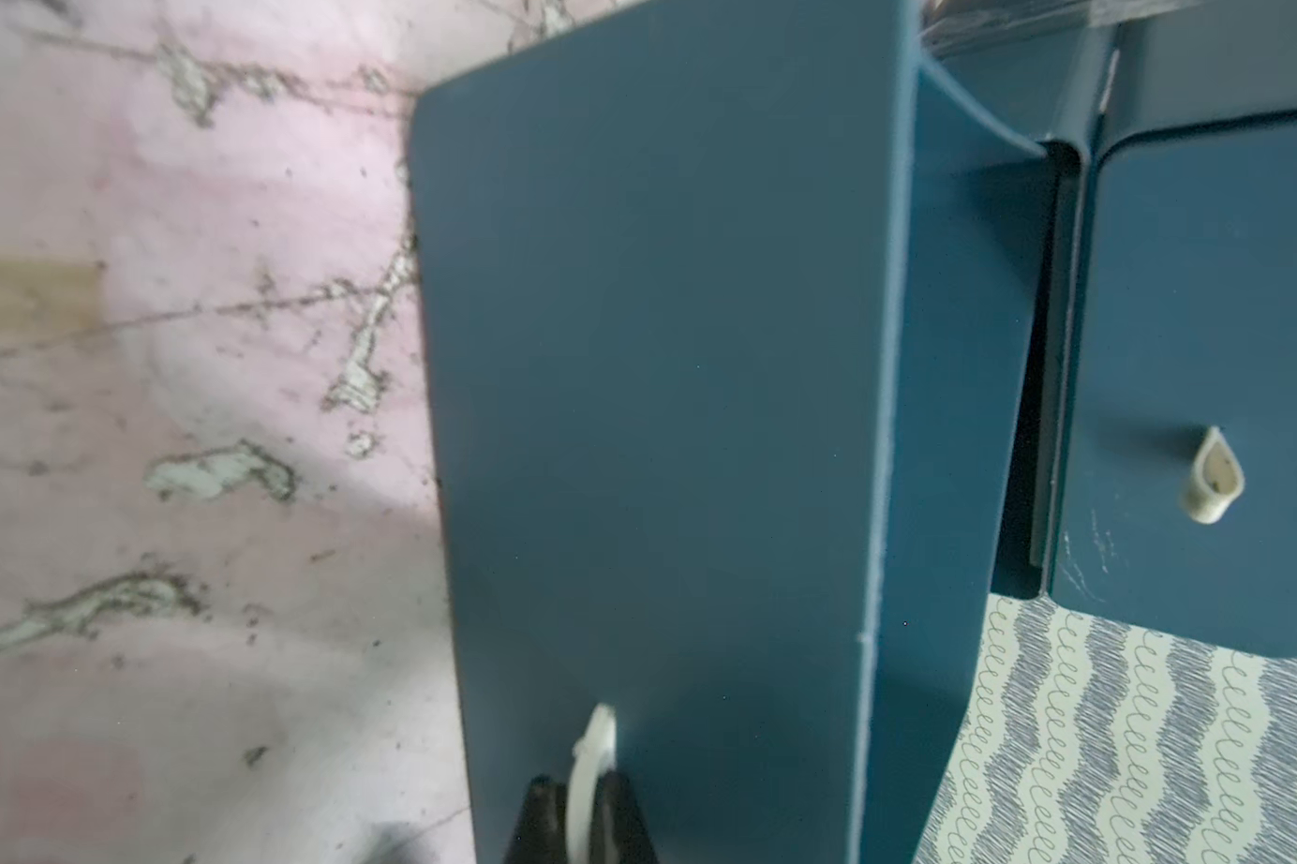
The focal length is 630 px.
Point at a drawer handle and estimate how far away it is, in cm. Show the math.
Position in the image: (1216, 479)
Edge pixels: (1202, 523), (1228, 444)
Span in pixels = sqrt((1228 - 1202)^2 + (523 - 444)^2) = 83 px
Physical span ≈ 2.2 cm
Distance from the camera = focal length * physical span / span in pixels = 630 * 2.2 / 83 = 16.7 cm
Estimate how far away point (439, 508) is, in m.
0.109
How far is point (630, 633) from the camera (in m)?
0.082
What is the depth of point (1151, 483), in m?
0.178
